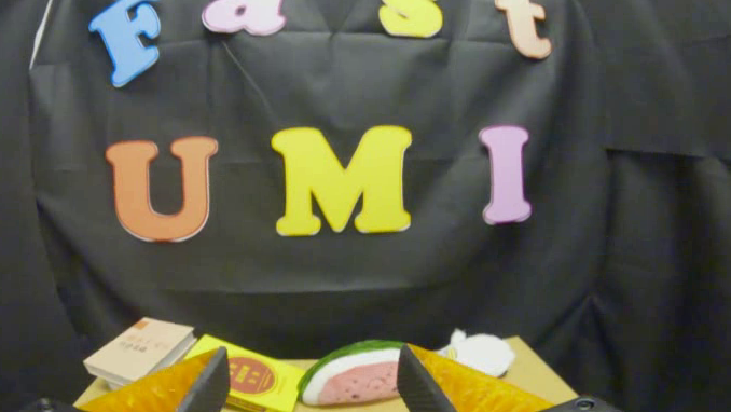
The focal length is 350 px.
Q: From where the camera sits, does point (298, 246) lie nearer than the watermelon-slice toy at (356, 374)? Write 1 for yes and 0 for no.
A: 0
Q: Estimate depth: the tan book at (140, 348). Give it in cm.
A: 60.6 cm
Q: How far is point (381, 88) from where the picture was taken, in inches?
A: 35.1 in
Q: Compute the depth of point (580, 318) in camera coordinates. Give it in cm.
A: 103.7 cm
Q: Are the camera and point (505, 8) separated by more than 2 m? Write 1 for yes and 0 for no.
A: 0
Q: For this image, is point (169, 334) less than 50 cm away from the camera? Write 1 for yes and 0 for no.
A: 0
